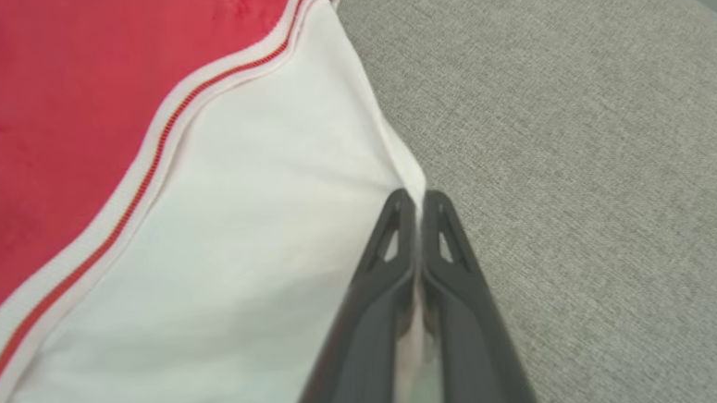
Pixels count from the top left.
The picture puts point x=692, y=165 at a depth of 17.9 centimetres.
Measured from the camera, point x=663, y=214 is 17.2 centimetres away.
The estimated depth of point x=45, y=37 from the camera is 18.1 centimetres.
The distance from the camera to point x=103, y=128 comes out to 16.9 centimetres.
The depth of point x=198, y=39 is 17.6 centimetres.
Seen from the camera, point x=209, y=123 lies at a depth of 16.5 centimetres.
